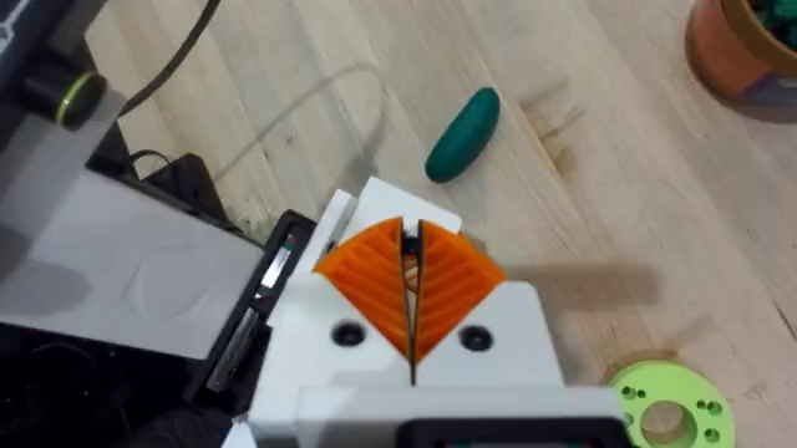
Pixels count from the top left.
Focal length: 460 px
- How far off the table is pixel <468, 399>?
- 0.32 metres
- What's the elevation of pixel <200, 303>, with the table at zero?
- 0.22 metres
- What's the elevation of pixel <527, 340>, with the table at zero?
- 0.30 metres
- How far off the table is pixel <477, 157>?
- 0.00 metres
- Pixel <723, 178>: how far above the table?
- 0.00 metres
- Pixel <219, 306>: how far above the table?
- 0.21 metres
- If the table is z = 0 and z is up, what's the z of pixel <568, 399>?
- 0.31 metres
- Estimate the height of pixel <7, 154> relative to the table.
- 0.29 metres
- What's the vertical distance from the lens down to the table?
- 0.40 metres
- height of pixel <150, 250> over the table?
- 0.24 metres
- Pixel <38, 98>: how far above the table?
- 0.29 metres
